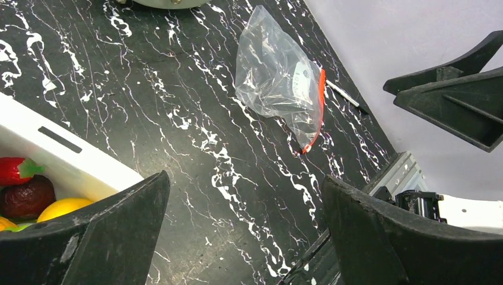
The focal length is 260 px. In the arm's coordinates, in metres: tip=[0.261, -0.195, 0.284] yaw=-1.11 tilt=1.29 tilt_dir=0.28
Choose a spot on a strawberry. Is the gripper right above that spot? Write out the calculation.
Strawberry: pixel (15, 169)
Where the gripper would land: (149, 216)
Offset right in the image ≈ -0.149 m
Offset up in the image ≈ 0.031 m
Image right, in the arm's axes = (cos(yaw), sin(yaw)) = (cos(-1.11), sin(-1.11)) = (0.445, -0.896)
Image up, in the arm's axes = (-sin(yaw), cos(yaw)) = (0.896, 0.445)
Move = offset right × image right + offset up × image up = -0.149 × (0.445, -0.896) + 0.031 × (0.896, 0.445) = (-0.039, 0.147) m
Target = tip + move = (0.261, -0.195) + (-0.039, 0.147) = (0.222, -0.048) m
Distance to move = √((-0.039)² + 0.147²) = 0.152 m
Lined up (within 0.02 m)? 0.152 ≥ 0.02, so no
